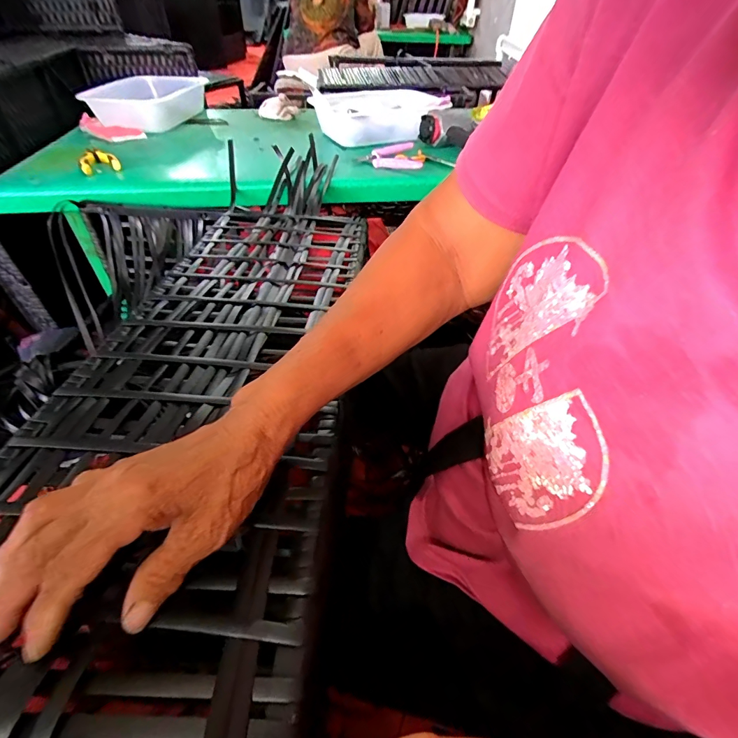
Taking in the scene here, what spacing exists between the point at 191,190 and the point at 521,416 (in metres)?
0.707

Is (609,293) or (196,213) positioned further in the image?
(196,213)

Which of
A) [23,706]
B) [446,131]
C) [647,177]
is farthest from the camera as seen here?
[446,131]

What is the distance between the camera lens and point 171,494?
192 mm

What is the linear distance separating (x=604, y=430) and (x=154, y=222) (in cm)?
74.5

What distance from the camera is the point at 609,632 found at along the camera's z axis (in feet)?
0.618

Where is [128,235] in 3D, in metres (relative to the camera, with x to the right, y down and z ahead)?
(-0.430, -0.240, 0.706)

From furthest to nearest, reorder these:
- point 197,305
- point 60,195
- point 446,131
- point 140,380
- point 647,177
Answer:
point 446,131, point 60,195, point 197,305, point 140,380, point 647,177

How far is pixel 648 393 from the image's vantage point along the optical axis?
14.6 centimetres

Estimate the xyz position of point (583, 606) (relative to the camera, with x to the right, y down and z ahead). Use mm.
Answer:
(106, 117, 194)

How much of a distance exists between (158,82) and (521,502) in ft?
4.181

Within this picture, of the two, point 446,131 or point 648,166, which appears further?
point 446,131

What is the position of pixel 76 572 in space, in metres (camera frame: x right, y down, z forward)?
(-0.128, 0.089, 0.173)

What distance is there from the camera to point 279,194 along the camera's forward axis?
0.681 meters

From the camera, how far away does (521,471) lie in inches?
8.50

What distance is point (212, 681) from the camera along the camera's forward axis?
18.5cm

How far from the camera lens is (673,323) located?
0.131 meters

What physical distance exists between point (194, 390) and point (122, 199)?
546mm

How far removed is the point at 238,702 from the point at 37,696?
0.090 meters

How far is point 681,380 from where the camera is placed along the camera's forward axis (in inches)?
5.28

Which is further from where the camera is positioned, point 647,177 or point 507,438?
point 507,438

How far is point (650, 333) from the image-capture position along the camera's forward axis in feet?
0.452

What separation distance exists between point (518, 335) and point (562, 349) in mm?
42
